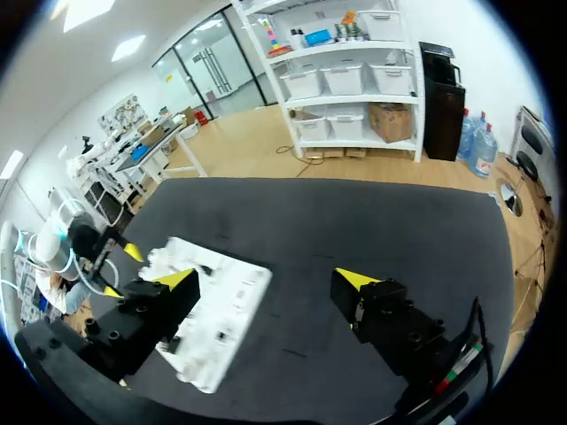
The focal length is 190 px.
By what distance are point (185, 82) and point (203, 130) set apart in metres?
1.171

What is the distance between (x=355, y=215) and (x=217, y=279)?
276 mm

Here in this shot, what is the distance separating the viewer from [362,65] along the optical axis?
95.8cm

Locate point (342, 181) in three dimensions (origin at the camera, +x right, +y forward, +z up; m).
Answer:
(0.144, 0.373, 0.054)

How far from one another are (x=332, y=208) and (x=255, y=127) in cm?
247.7

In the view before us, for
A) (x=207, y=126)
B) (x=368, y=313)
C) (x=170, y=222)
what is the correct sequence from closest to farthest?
(x=368, y=313), (x=170, y=222), (x=207, y=126)

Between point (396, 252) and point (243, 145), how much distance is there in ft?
7.288

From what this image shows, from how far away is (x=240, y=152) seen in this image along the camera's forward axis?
211.1 cm

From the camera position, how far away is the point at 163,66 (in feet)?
8.564

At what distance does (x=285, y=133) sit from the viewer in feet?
6.763

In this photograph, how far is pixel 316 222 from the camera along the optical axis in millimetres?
333

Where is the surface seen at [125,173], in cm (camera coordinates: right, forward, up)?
(-178.9, 171.8, 41.7)

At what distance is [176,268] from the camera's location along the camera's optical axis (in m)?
0.373

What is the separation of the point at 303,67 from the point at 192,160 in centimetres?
141.6

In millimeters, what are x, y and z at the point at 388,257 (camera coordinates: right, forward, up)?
(174, 238, -75)

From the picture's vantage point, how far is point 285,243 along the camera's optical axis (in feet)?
1.081

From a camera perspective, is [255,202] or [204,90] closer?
[255,202]

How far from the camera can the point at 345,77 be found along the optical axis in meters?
0.997

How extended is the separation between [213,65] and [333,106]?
8.482ft

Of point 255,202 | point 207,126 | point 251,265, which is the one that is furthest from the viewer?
point 207,126

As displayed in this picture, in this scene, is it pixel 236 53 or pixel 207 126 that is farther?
pixel 207 126

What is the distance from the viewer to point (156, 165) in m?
2.285
